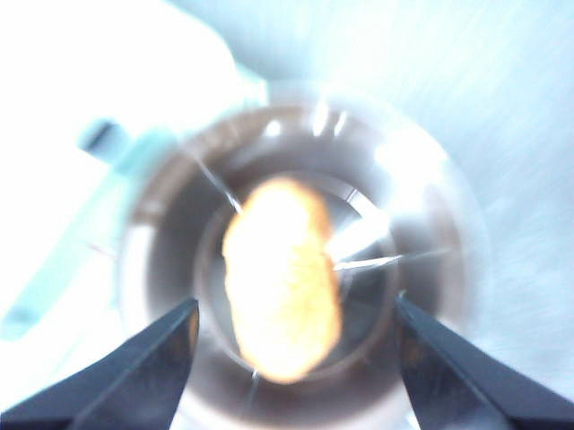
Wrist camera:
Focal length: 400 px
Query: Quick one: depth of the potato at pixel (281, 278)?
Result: 6.7 inches
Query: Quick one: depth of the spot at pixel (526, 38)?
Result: 12.6 inches
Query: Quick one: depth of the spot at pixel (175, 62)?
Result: 9.3 inches
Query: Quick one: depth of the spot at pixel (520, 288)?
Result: 11.8 inches
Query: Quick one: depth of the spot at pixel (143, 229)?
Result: 7.0 inches
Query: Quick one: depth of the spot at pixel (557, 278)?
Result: 11.8 inches
